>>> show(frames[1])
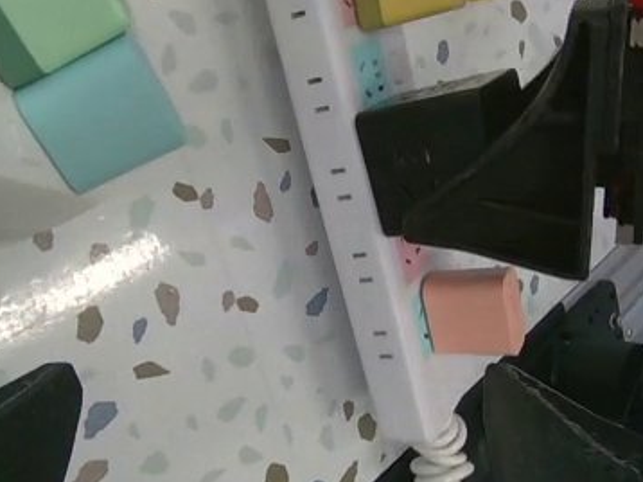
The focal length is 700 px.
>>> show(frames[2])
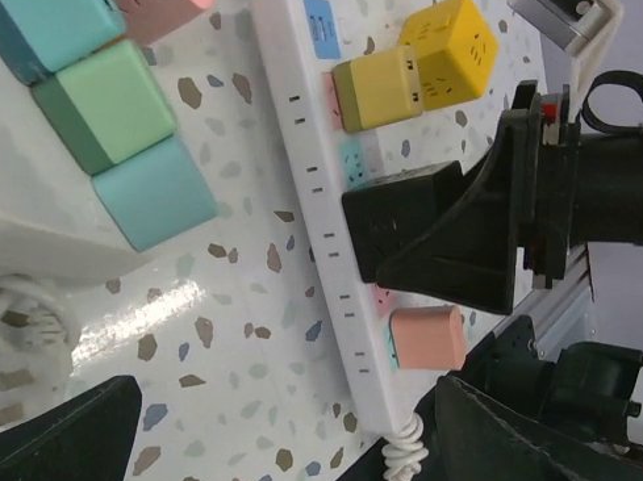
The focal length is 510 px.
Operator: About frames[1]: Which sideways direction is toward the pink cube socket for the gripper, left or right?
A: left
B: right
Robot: B
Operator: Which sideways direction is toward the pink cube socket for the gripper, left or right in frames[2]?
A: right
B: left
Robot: A
